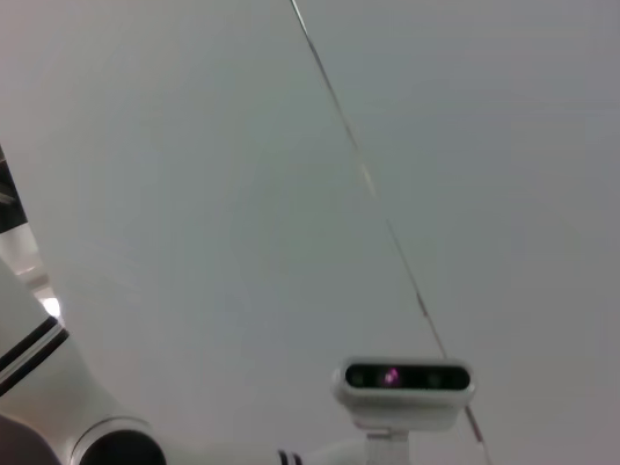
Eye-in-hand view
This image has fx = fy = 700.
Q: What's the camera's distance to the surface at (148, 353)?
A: 31.2 in
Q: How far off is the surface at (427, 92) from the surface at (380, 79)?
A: 2.2 in
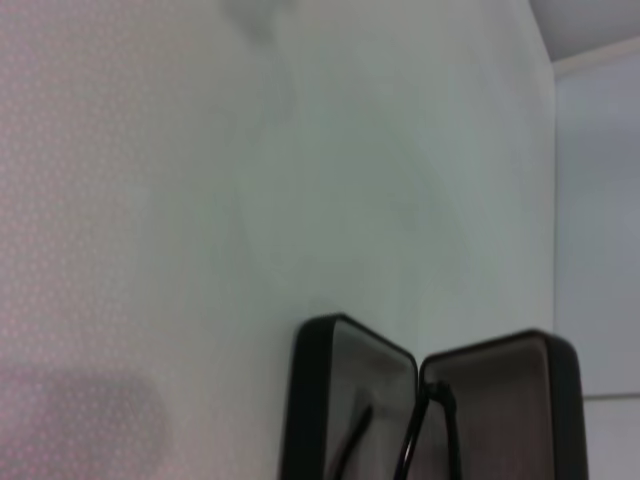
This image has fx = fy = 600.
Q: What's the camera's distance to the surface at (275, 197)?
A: 7.6 in
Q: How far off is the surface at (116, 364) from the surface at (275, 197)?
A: 3.1 in
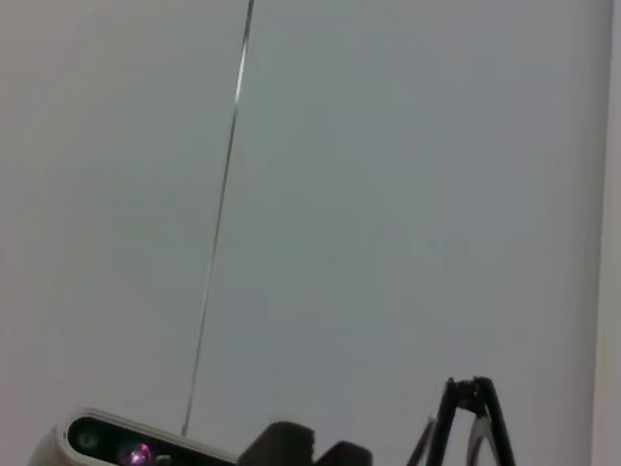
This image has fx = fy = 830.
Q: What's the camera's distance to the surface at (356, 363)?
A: 23.5 in
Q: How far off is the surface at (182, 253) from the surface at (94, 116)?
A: 4.4 in
